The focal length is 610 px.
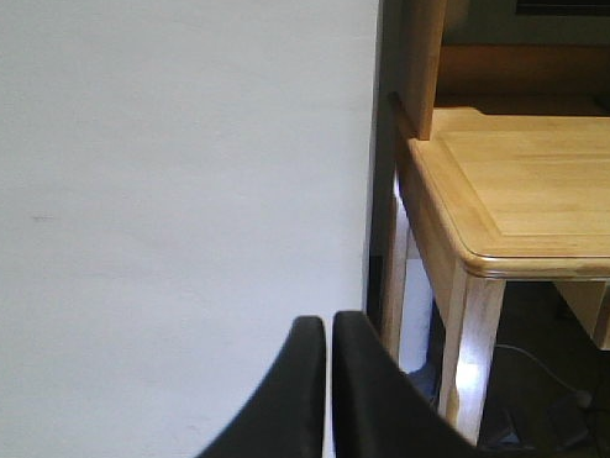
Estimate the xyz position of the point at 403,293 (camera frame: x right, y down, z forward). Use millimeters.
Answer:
(189, 123, 1173)

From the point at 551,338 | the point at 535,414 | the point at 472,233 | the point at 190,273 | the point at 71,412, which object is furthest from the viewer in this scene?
the point at 551,338

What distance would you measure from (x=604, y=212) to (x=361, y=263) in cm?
35.4

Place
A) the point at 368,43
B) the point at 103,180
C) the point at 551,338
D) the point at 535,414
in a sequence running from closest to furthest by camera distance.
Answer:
the point at 368,43 < the point at 103,180 < the point at 535,414 < the point at 551,338

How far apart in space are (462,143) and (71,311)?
0.61 m

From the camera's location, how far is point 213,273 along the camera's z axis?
35.18 inches

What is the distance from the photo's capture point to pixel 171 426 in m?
1.03

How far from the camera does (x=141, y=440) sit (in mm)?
1040

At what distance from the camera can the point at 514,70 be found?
38.15 inches

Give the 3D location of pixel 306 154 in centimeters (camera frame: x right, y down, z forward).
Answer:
(0.3, -9.8, 80.7)

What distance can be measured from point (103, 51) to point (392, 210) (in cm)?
51.9

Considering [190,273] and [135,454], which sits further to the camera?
[135,454]

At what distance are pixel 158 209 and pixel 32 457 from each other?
0.52 metres

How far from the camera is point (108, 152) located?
80.2cm

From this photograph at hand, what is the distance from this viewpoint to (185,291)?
0.91 meters

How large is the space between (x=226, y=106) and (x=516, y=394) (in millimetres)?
1021

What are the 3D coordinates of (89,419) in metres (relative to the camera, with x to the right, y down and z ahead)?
(-0.345, 0.305, 1.017)

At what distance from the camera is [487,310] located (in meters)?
0.59

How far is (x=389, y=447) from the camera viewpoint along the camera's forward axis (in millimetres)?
74

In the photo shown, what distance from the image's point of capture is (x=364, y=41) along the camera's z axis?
0.73 m

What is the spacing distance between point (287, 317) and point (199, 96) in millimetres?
358

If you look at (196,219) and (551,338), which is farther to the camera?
(551,338)

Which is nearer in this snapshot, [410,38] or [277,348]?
[410,38]
